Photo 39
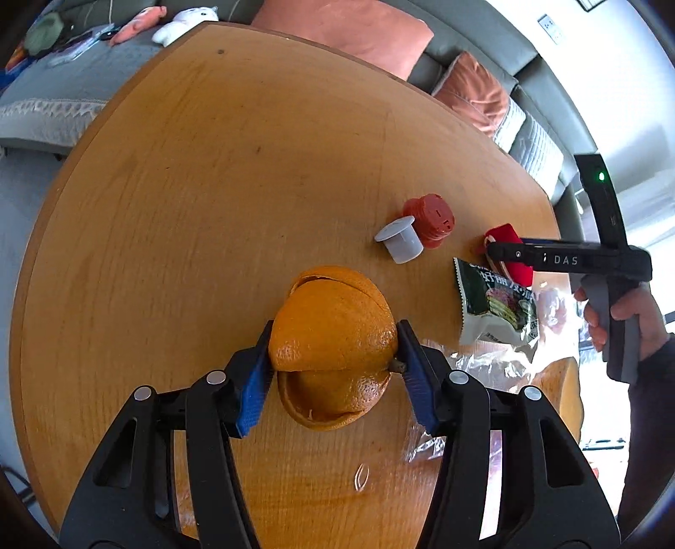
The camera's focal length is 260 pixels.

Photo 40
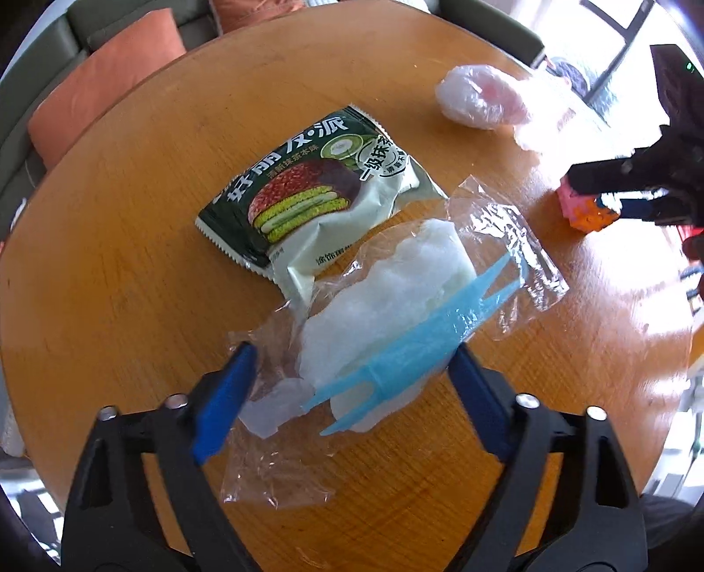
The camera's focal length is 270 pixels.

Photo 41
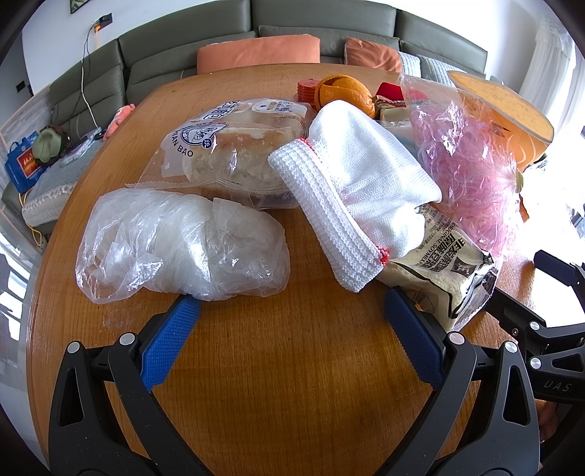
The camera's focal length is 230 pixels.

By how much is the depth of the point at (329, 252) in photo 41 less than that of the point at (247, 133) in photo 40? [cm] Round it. 7 centimetres
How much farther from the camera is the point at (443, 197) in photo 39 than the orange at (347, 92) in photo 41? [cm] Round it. 8 centimetres
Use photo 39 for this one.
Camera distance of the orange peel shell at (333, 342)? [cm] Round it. 9 centimetres
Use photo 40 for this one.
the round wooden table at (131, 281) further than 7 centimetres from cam Yep
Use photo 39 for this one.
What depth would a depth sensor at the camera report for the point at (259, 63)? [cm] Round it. 20 centimetres
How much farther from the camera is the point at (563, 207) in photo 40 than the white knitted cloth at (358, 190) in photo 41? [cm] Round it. 7 centimetres
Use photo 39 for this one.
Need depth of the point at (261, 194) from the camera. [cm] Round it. 16 centimetres
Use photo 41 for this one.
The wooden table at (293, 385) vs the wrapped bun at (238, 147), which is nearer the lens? The wooden table
